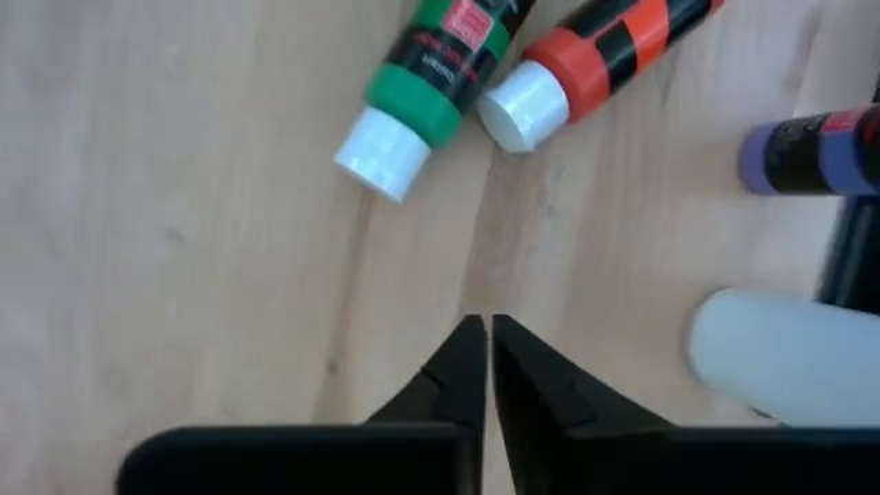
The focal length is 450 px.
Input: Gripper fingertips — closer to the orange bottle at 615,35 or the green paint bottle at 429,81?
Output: green paint bottle
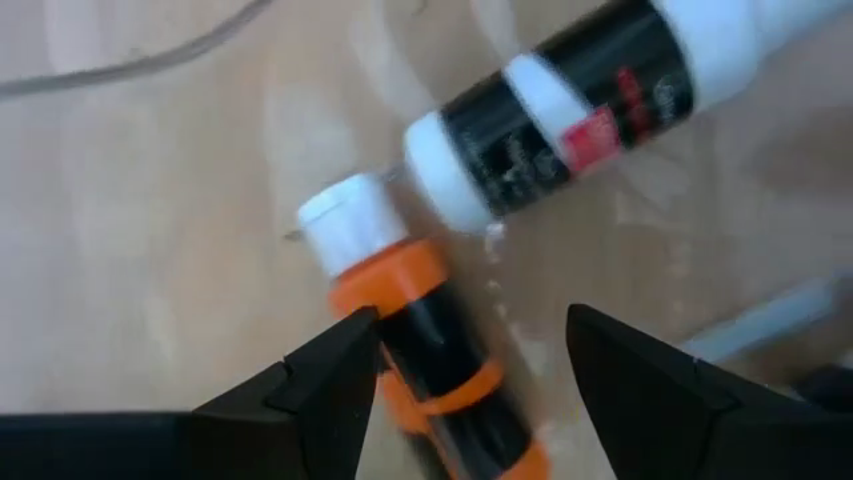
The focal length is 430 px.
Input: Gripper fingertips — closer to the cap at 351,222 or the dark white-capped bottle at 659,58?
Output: cap
